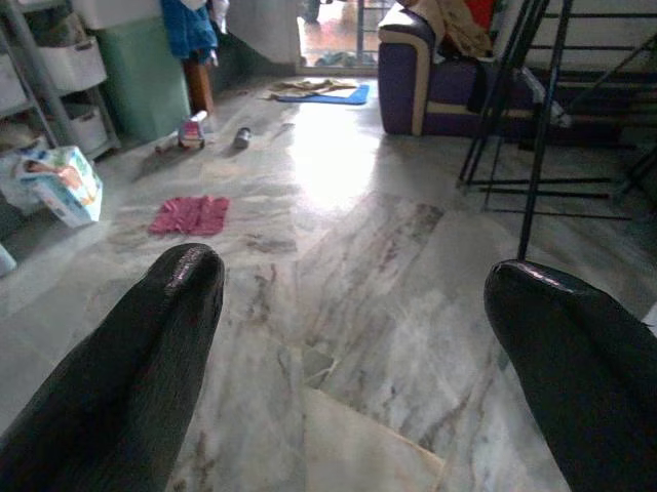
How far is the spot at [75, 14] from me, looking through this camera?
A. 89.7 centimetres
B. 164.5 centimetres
B.
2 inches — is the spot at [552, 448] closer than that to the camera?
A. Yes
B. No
B.
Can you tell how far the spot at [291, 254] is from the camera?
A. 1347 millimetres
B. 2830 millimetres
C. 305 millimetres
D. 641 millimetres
A.
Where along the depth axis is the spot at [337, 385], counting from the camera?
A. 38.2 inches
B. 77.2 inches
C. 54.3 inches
A.
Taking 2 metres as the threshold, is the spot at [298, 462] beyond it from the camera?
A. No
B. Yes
A.
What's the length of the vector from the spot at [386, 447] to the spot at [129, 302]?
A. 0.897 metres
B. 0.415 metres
A.
